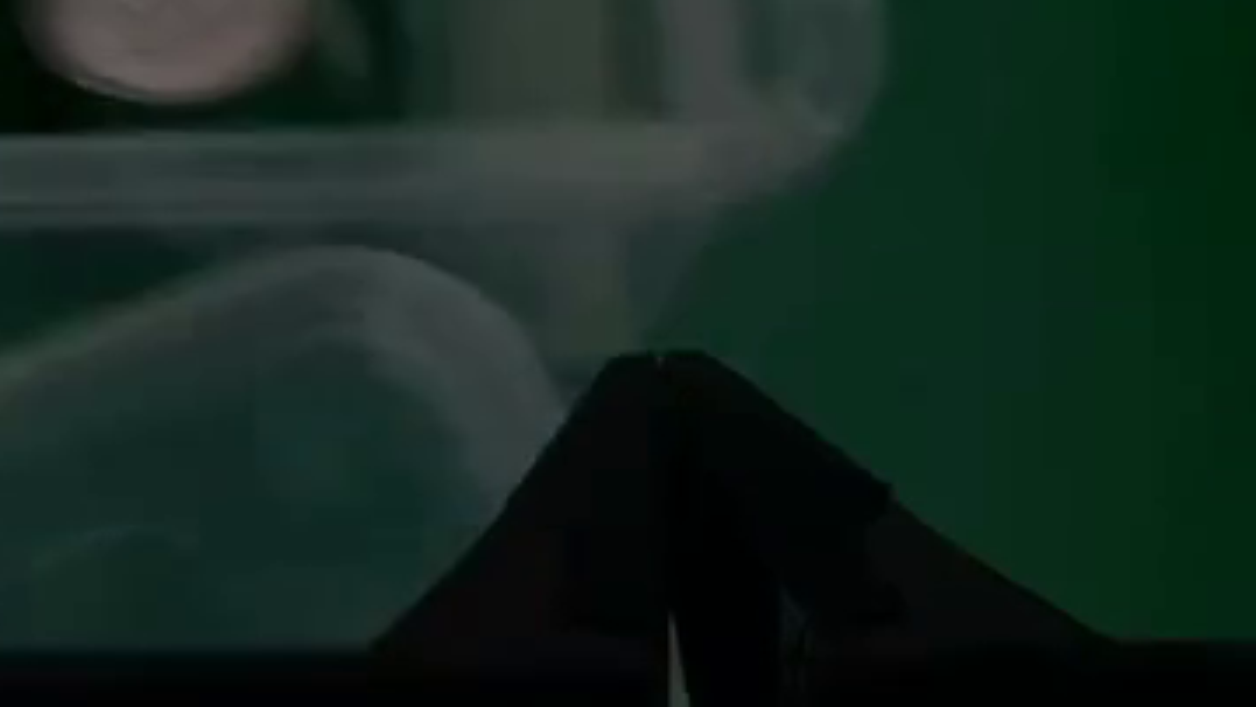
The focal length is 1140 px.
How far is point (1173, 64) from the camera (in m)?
0.368
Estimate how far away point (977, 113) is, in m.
0.360
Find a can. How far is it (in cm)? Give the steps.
Pixel: (190, 15)
Opposite edges: (25, 5), (340, 0)
Apparent span = √((340 - 25)² + (5 - 0)²) = 315 px
True span ≈ 6.3 cm
Distance from the camera = focal length · true span / apparent span = 1140 · 6.3 / 315 = 22.8 cm
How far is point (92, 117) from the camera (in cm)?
21.9
